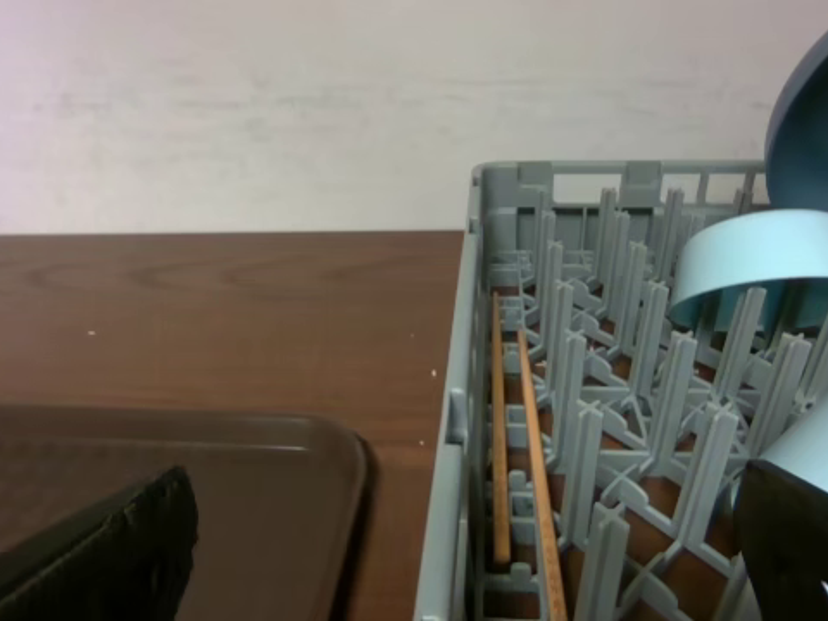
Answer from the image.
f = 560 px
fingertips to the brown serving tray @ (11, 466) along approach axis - 7.3 inches
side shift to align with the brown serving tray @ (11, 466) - left 10.3 inches
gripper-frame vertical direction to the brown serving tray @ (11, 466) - down
